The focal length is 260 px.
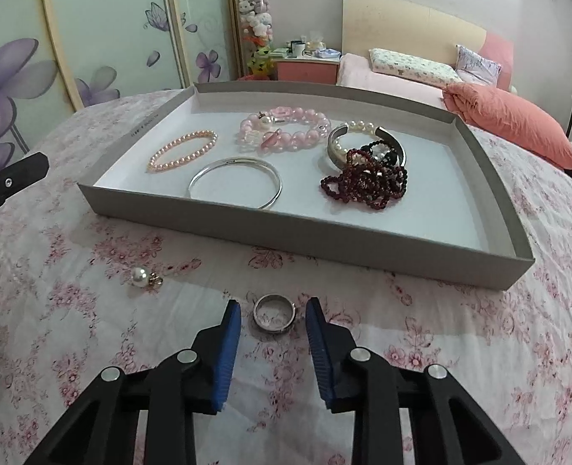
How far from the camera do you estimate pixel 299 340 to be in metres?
0.117

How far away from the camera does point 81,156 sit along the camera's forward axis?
0.253m

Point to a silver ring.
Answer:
(273, 313)

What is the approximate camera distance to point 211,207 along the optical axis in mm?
131

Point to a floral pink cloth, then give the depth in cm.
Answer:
(64, 305), 12.4 cm

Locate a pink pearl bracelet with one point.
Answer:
[182,151]

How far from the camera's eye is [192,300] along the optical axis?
5.16 inches

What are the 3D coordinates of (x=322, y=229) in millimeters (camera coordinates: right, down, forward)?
(17, -1, 124)

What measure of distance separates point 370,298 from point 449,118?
23.9 cm

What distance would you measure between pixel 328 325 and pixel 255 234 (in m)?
0.067

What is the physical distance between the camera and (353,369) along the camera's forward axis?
71mm

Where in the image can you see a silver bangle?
(235, 183)

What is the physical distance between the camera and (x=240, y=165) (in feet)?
0.674

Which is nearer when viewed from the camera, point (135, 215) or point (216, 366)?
point (216, 366)

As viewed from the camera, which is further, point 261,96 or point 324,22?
point 324,22

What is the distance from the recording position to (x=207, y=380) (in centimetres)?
6.3

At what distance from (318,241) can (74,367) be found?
16.2cm

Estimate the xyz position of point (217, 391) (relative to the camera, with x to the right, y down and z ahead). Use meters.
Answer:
(-0.019, 0.044, 0.061)

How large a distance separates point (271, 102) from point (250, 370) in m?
0.270

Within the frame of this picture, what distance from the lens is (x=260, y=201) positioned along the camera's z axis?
17.7 cm

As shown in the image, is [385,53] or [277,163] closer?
[277,163]

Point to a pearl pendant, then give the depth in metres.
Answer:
(142, 278), 0.133 metres
